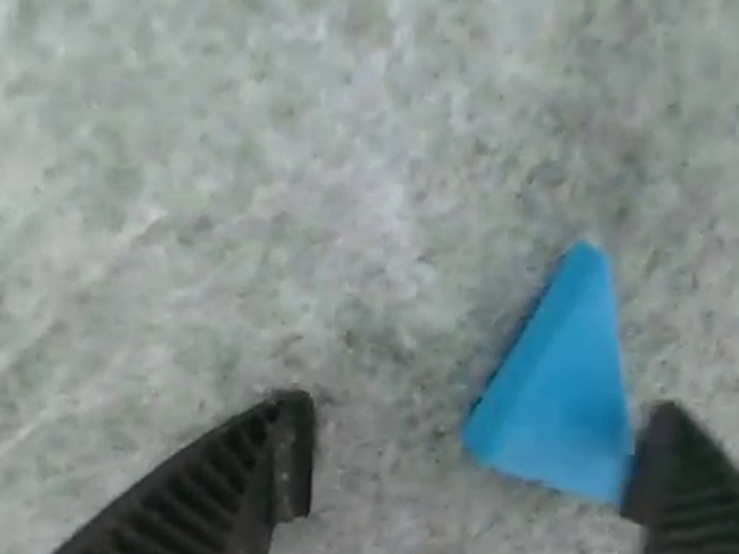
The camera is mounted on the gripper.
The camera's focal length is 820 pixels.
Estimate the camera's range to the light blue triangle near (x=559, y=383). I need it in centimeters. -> 12.6cm.
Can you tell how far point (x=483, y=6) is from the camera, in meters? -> 0.109m.
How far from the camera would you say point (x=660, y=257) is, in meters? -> 0.133m.
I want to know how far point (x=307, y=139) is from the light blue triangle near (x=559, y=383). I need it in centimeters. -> 5.4cm.
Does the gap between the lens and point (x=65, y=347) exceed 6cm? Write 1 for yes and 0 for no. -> 1
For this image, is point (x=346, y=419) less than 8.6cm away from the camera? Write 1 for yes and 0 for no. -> 0
